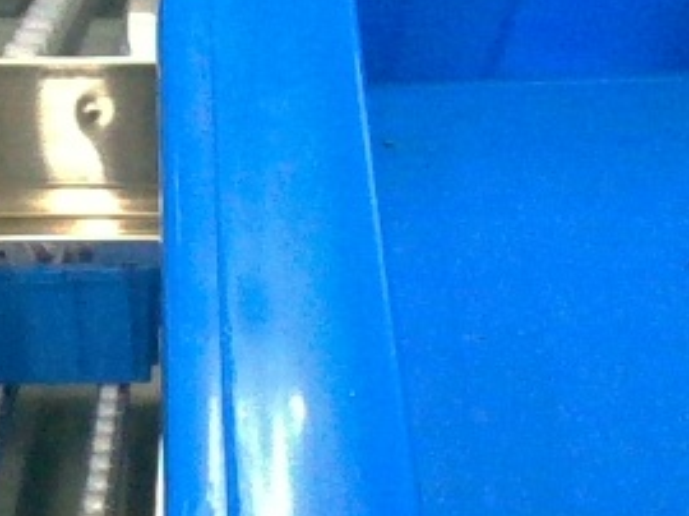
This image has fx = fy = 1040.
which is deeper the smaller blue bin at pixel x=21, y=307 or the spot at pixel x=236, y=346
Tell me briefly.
Looks like the smaller blue bin at pixel x=21, y=307.

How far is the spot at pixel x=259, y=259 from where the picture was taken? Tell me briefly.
9cm.

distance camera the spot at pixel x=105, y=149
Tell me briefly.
Looks like 52cm.

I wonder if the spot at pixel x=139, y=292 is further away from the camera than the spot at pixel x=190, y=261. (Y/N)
Y

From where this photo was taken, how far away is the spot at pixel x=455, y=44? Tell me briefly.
Roughly 30cm.

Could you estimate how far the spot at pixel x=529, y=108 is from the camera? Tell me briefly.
31cm, roughly.

